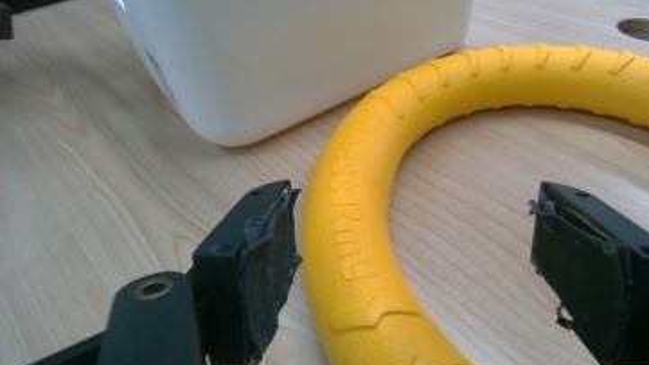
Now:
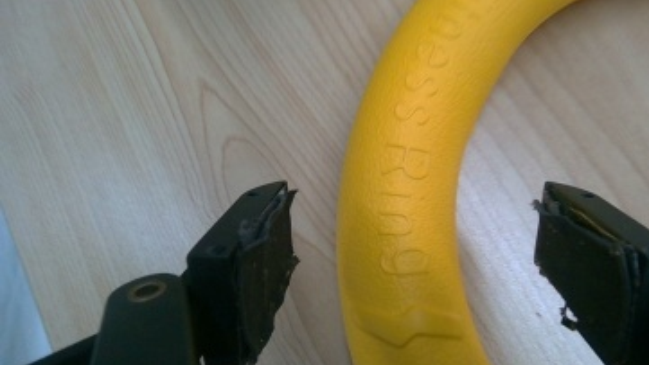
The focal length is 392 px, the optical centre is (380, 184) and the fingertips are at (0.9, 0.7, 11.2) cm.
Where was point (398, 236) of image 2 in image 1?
[351, 255]
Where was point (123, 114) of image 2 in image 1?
[102, 272]
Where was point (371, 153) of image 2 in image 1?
[319, 213]
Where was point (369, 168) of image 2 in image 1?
[319, 221]
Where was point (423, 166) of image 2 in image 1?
[357, 212]
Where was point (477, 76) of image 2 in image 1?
[379, 162]
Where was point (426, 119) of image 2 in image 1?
[352, 186]
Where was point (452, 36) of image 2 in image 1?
[356, 143]
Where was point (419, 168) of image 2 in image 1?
[355, 213]
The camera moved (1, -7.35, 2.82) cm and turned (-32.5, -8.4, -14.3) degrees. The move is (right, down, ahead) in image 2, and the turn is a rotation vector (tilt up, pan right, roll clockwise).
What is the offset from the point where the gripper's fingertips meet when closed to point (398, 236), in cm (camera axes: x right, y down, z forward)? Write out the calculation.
Same point in image 1: (351, 255)
Lens distortion: small
Corrected for the turn = (351, 255) rotated by (32.5, 8.4, 14.3) degrees = (422, 23)
Parallax in y = 23 − 236 = -213 px
Pixels from centre = 23 − 184 = -161 px
Depth = (focal length × move down − pixels from centre × move ahead) ÷ parallax = (392 × (-7.35) − (-161) × 2.82) ÷ (-213) = (-2881.2 − (-454.02)) ÷ (-213) = -2427.18 ÷ (-213) = 11.4 cm
Right of the camera = (x − centre x) × depth ÷ focal length = (398 − 380) × 11.4 ÷ 392 = 0.5 cm
Down from the camera = (y − centre y) × depth ÷ focal length = (236 − 184) × 11.4 ÷ 392 = 1.5 cm
Offset = (right, down, depth) − fingertips = (0.5, 1.5, 11.4) − (0.9, 0.7, 11.2) = (-0.4, 0.8, 0.2) cm
Is that point where the fingertips would close? yes
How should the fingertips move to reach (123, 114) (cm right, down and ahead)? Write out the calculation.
Same point in image 1: (102, 272)
Lens distortion: small
Corrected for the turn = (102, 272) rotated by (32.5, 8.4, 14.3) degrees = (178, -20)
Parallax in y = -20 − 114 = -134 px
Pixels from centre = -20 − 184 = -204 px
Depth = (focal length × move down − pixels from centre × move ahead) ÷ parallax = (392 × (-7.35) − (-204) × 2.82) ÷ (-134) = (-2881.2 − (-575.28)) ÷ (-134) = -2305.92 ÷ (-134) = 17.2 cm
Right of the camera = (x − centre x) × depth ÷ focal length = (123 − 380) × 17.2 ÷ 392 = -11.3 cm
Down from the camera = (y − centre y) × depth ÷ focal length = (114 − 184) × 17.2 ÷ 392 = -3.1 cm
Offset = (right, down, depth) − fingertips = (-11.3, -3.1, 17.2) − (0.9, 0.7, 11.2) = (-12.2, -3.8, 6.0) cm
Is that point where the fingertips would close? no
